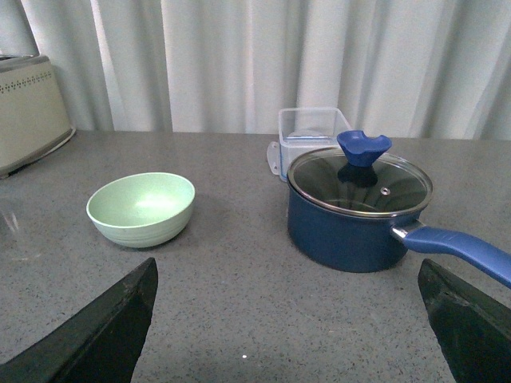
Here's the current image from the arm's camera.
Measured left/right from the fingertips, the long handle at (460, 248) sits 6.5 inches right.
In the pointing direction, the distance still to close between the jaws and the long handle at (460, 248) is 5.2 inches.
